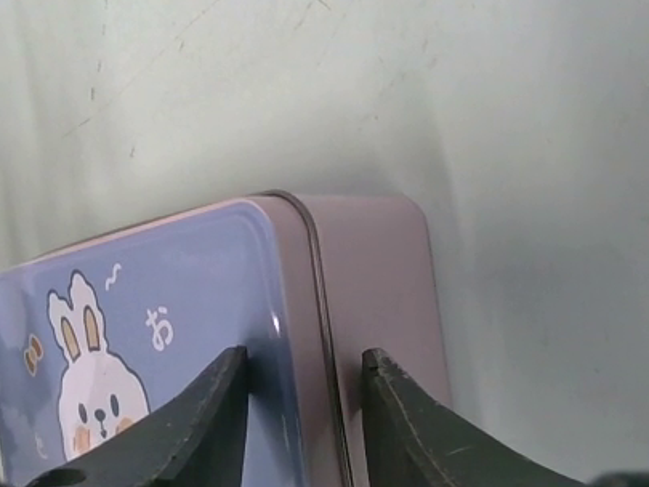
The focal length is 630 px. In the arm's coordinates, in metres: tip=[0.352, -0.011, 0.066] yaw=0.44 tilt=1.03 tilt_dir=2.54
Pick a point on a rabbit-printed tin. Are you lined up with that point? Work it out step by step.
Rabbit-printed tin: at (100, 327)
Where the gripper would land if lowered vertically: (303, 361)
Error right in the picture ≈ -0.080 m
Error up in the picture ≈ 0.003 m
Picture right, in the arm's axes = (cos(yaw), sin(yaw)) = (cos(0.44), sin(0.44)) = (0.905, 0.426)
Picture up, in the arm's axes = (-sin(yaw), cos(yaw)) = (-0.426, 0.905)
Move = error right × picture right + error up × picture up = -0.080 × (0.905, 0.426) + 0.003 × (-0.426, 0.905) = (-0.074, -0.031) m
Target = tip + move = (0.352, -0.011) + (-0.074, -0.031) = (0.278, -0.042) m
Distance to move = √((-0.074)² + (-0.031)²) = 0.080 m
Lined up (within 0.02 m)? 0.080 ≥ 0.02, so no
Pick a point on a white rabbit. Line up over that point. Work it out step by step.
White rabbit: at (103, 399)
Where the gripper would land if lowered vertically: (303, 361)
Error right in the picture ≈ -0.082 m
Error up in the picture ≈ -0.020 m
Picture right, in the arm's axes = (cos(yaw), sin(yaw)) = (cos(0.44), sin(0.44)) = (0.905, 0.426)
Picture up, in the arm's axes = (-sin(yaw), cos(yaw)) = (-0.426, 0.905)
Move = error right × picture right + error up × picture up = -0.082 × (0.905, 0.426) + (-0.020) × (-0.426, 0.905) = (-0.066, -0.053) m
Target = tip + move = (0.352, -0.011) + (-0.066, -0.053) = (0.286, -0.064) m
Distance to move = √((-0.066)² + (-0.053)²) = 0.085 m
Already lined up (within 0.02 m)? 0.085 ≥ 0.02, so no
